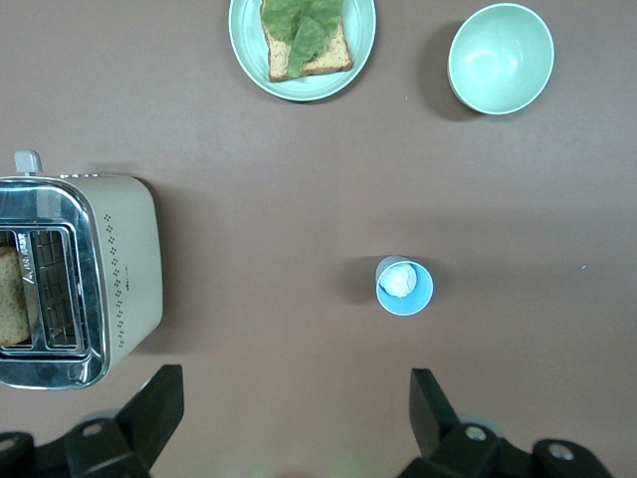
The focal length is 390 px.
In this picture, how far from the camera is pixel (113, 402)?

Close to 25.8 inches.

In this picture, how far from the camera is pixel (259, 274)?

Close to 24.0 inches.

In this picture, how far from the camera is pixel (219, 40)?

Close to 21.4 inches.

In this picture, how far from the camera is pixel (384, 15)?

Close to 21.1 inches.

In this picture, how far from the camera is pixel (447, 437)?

Close to 4.3 inches.

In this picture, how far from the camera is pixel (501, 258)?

Close to 23.6 inches.

